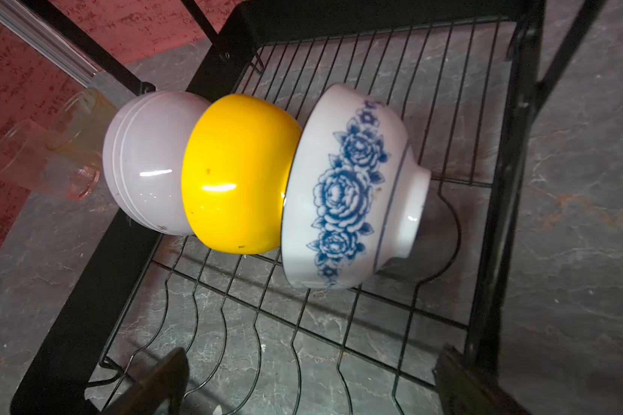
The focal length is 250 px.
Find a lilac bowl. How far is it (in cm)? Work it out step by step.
Position in the image: (142, 167)
Edges: (143, 225), (161, 91)
Span in the image = sqrt((161 - 143)^2 + (225 - 91)^2) = 135 px
Real span ≈ 9.5 cm
Distance = focal length * real span / span in the image = 250 * 9.5 / 135 = 17.6 cm
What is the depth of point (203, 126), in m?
0.149
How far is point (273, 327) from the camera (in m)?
0.212
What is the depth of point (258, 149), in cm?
14.7
